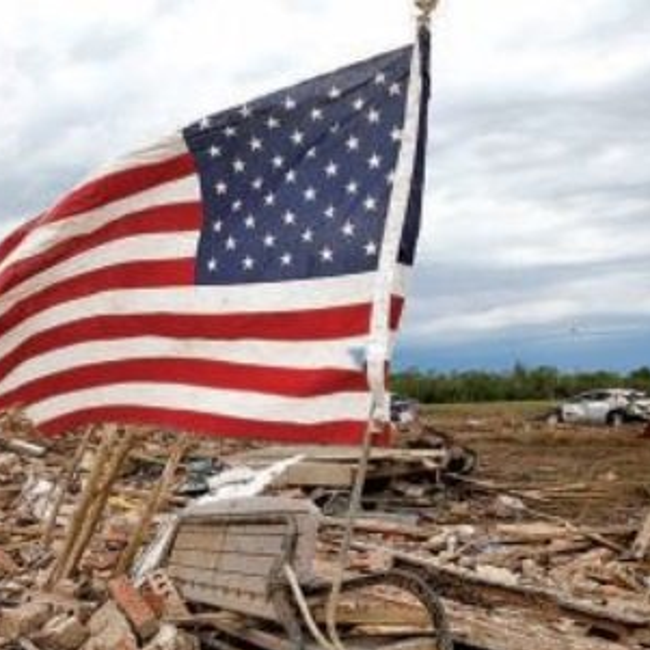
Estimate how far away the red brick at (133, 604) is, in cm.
703.1
